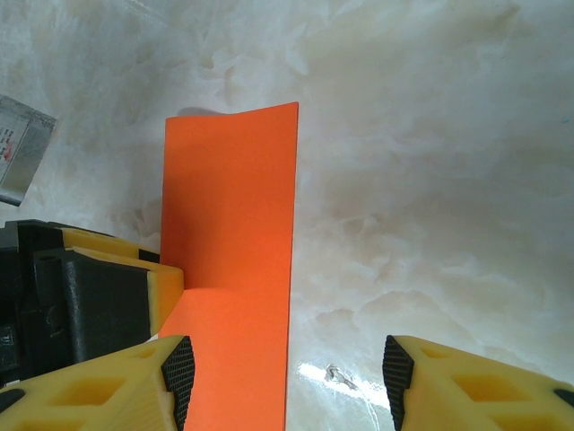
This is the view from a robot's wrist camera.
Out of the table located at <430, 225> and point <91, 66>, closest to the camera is the table located at <430, 225>.
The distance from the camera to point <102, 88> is 290 millimeters.
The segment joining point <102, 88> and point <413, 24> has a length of 254 millimeters.
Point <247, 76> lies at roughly 193 millimeters from the camera.
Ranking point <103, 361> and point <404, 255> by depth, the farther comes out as point <404, 255>.
